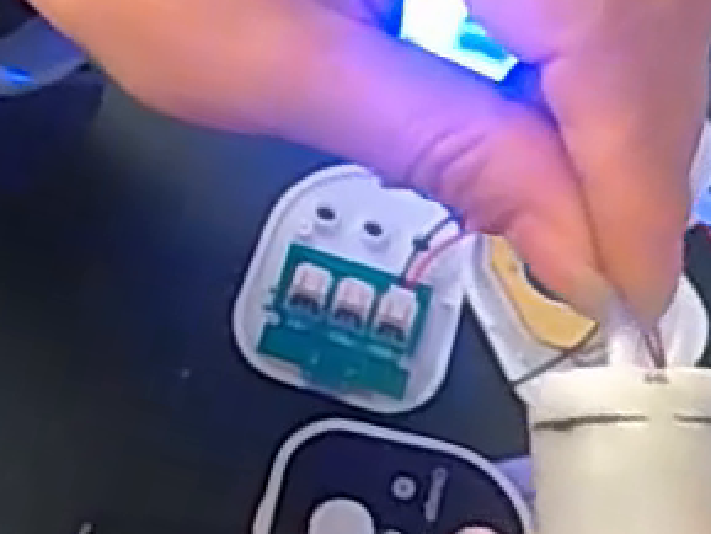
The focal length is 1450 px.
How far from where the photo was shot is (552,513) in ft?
0.678

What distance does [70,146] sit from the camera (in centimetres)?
34.8

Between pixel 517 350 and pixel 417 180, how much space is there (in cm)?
13.5

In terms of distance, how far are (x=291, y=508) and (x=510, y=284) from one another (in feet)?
0.248

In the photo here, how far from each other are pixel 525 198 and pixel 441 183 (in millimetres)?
12

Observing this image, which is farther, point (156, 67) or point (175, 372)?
point (175, 372)

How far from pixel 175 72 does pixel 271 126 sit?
1.7 cm

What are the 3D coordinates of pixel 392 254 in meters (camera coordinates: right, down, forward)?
(0.008, -0.003, 0.350)

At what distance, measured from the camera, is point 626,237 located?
20.9 cm

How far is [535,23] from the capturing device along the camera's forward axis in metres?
0.196

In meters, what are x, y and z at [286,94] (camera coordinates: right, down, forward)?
(-0.011, -0.026, 0.218)

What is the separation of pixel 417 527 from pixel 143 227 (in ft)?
0.314

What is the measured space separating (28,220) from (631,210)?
0.589 feet

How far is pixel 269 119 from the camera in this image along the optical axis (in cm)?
22.2

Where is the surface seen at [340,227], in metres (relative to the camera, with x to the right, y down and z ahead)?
(-0.004, -0.010, 0.351)

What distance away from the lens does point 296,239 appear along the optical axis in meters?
0.347

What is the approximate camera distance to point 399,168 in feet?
0.714

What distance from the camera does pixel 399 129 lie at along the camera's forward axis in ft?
0.706

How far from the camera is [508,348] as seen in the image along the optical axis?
0.345 metres

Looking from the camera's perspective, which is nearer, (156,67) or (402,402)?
(156,67)
